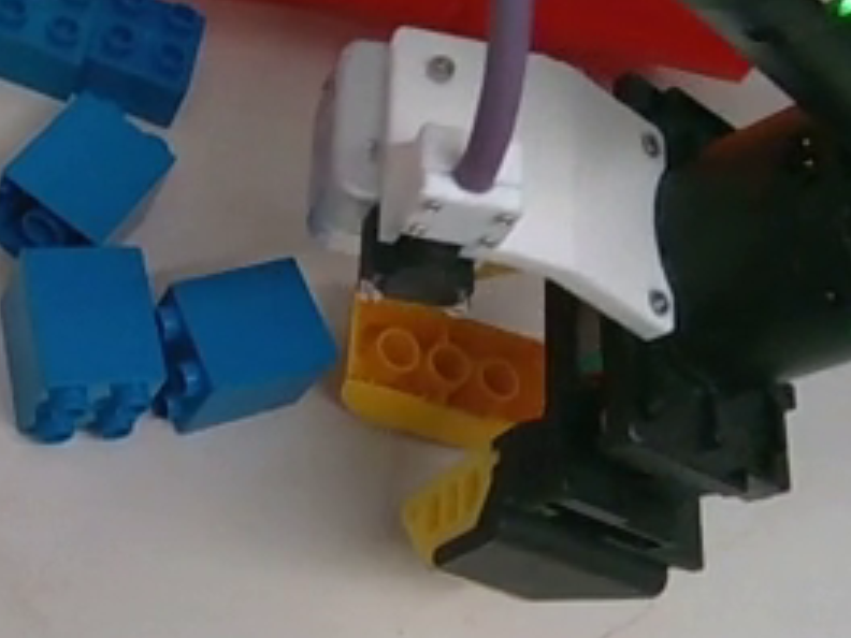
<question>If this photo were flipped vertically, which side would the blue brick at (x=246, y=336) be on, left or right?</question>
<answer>left</answer>
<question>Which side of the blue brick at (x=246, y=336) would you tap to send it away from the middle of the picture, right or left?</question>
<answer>right</answer>
